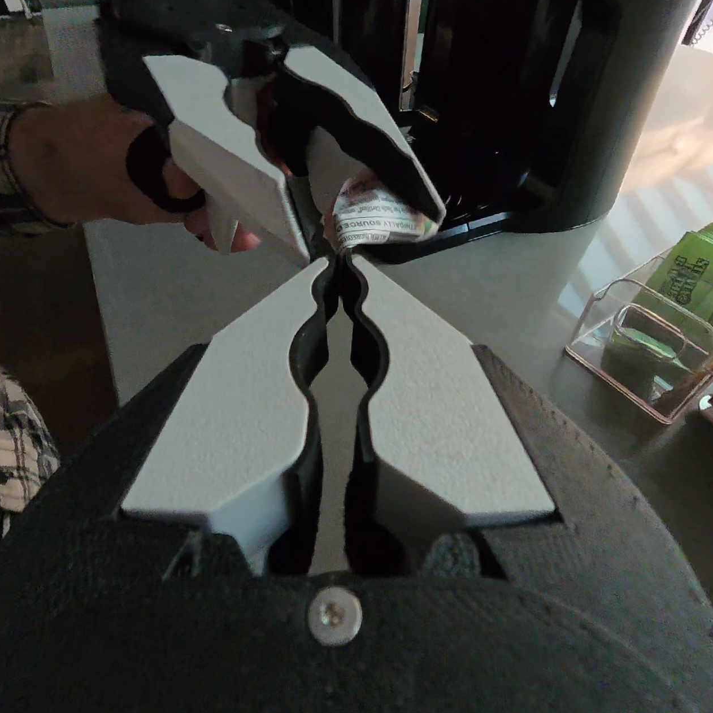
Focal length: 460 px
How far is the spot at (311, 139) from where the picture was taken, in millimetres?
The spot at (311, 139) sits about 188 millimetres away.

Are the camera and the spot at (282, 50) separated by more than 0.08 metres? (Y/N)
Y

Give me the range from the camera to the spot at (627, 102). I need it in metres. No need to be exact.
0.34 metres or so.

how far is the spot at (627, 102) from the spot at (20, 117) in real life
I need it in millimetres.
Somewhere around 418 millimetres.

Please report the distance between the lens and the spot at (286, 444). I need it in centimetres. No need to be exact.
The depth is 8 centimetres.

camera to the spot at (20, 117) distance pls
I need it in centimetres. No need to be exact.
Somewhere near 23 centimetres.

